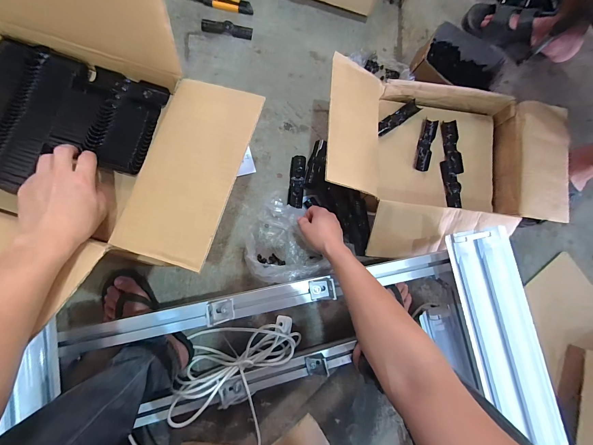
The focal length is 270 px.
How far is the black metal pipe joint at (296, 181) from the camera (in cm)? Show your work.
Edge pixels: (299, 155), (294, 207)
Real size ≈ 12.9 cm
Size in the image = √((299 - 294)² + (207 - 155)²) = 52 px
Distance = focal length · real size / size in the image = 270 · 12.9 / 52 = 67.0 cm
